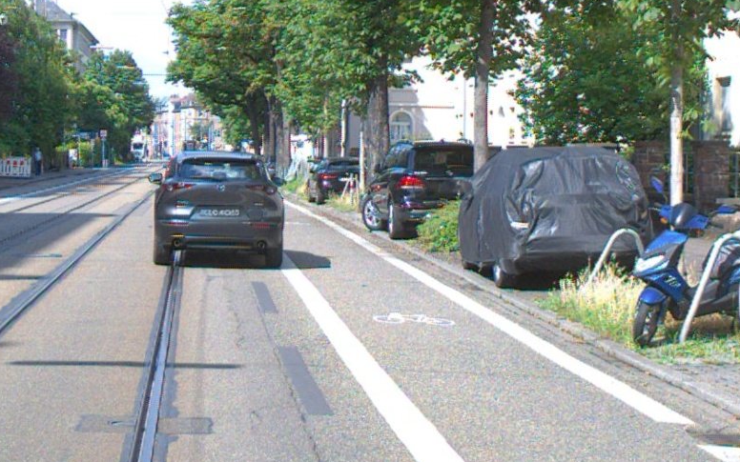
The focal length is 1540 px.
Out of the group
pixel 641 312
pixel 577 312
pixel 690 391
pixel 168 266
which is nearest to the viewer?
pixel 690 391

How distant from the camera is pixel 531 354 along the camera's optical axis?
12.8 metres

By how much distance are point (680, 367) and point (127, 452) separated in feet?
18.7

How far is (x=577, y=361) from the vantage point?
12.6m

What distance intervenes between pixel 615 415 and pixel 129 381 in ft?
10.4

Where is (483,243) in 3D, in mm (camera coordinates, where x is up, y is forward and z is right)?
(-156, 20528, 1487)

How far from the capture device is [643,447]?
887cm

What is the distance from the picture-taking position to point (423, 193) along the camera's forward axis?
1101 inches

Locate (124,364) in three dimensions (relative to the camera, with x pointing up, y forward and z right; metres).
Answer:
(-0.92, 11.07, -1.77)

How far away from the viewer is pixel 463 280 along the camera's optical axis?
2028 cm

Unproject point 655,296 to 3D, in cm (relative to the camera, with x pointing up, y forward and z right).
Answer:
(-54, 1366, 246)

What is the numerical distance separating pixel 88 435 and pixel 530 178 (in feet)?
36.9

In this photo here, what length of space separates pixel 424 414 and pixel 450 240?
53.5ft

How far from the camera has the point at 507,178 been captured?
19.4m

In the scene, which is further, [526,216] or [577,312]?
[526,216]

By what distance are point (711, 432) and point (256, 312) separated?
612cm

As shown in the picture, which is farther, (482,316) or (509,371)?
(482,316)

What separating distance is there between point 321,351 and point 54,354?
2082 millimetres

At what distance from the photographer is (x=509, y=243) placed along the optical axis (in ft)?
62.2

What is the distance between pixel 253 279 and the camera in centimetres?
1865

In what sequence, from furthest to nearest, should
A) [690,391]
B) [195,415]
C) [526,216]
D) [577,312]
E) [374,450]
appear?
[526,216] → [577,312] → [690,391] → [195,415] → [374,450]

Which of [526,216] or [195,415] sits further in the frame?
[526,216]

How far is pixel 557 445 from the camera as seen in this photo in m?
8.73
